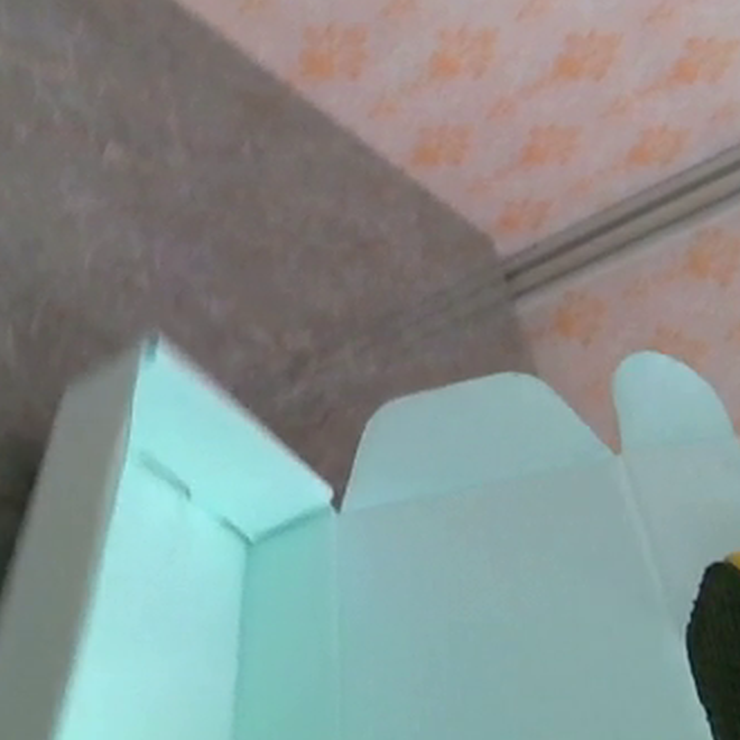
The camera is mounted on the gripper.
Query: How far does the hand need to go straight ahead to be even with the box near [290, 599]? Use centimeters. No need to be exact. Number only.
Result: 16
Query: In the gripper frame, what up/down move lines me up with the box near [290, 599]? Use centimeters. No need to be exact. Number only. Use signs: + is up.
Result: -17
